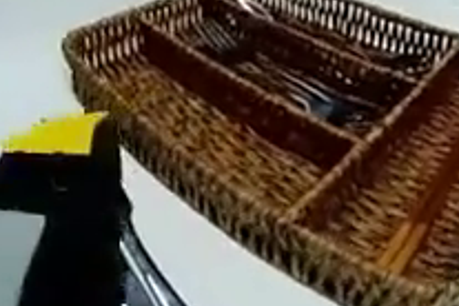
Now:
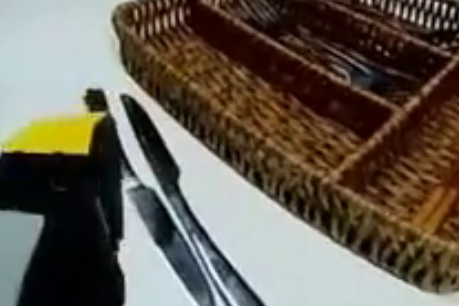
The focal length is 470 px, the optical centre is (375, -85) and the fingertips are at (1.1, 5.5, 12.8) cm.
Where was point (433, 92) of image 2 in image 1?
[397, 120]
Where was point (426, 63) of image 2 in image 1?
[390, 89]
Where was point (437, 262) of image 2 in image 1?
[406, 304]
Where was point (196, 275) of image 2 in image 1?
out of view
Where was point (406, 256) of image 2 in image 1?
[372, 297]
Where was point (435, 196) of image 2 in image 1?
[402, 232]
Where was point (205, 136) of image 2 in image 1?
[157, 170]
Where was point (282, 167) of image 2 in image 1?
[236, 205]
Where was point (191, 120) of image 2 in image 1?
[143, 153]
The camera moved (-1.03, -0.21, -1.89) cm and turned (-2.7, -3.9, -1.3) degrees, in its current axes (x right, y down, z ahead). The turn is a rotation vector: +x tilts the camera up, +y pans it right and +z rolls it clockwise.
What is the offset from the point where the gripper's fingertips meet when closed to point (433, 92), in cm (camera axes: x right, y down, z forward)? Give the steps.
Same point in image 1: (397, 120)
Lens distortion: too large to triangulate
Estimated depth ≈ 32.2 cm
Right of the camera ≈ 4.2 cm
Down from the camera ≈ 12.8 cm
Offset = (right, down, depth) − fingertips = (4.2, 12.8, 32.2) − (1.1, 5.5, 12.8) = (3.1, 7.3, 19.4) cm
Between the fingers? no
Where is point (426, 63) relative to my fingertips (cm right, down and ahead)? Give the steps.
Same point in image 1: (390, 89)
Lens distortion: small
Without the rotation = (390, 89) rotated by (2.7, 3.9, 1.3) degrees = (418, 66)
Shift in x = 418 − 426 = -8 px, too small to triangulate
Estimated depth ≈ 37.6 cm
Right of the camera ≈ 4.3 cm
Down from the camera ≈ 12.3 cm
Offset = (right, down, depth) − fingertips = (4.3, 12.3, 37.6) − (1.1, 5.5, 12.8) = (3.2, 6.8, 24.8) cm
Between the fingers? no
